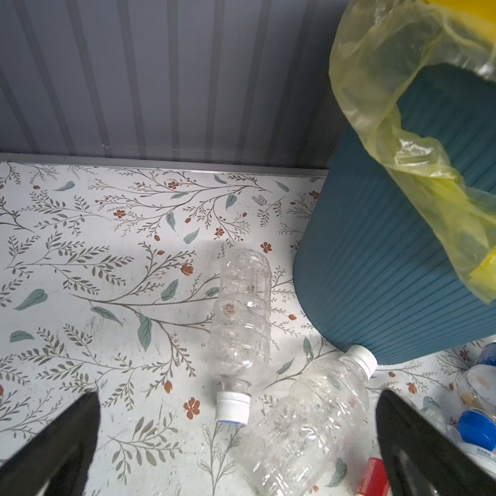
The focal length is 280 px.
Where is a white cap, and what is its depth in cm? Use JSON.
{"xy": [232, 412], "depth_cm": 24.3}
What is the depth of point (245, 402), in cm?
25.1
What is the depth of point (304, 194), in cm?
47.2
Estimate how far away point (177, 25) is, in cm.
34.5
